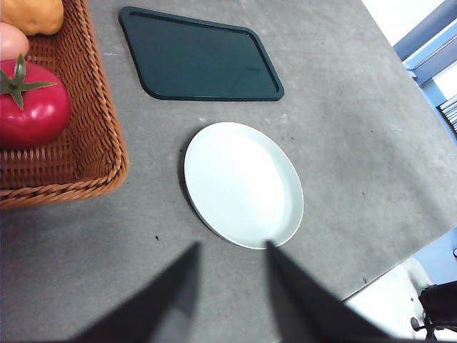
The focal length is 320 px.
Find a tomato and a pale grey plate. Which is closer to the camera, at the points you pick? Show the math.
Tomato: at (32, 107), depth ≈ 27.5 cm
Pale grey plate: at (243, 182), depth ≈ 44.7 cm
Compare the depths: 27.5 < 44.7
Closer to the camera: tomato
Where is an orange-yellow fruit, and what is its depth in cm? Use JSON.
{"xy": [32, 13], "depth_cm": 34.2}
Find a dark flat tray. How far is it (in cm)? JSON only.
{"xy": [201, 58], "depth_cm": 52.5}
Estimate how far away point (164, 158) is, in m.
0.406
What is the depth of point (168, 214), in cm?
37.3
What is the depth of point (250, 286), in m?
0.385
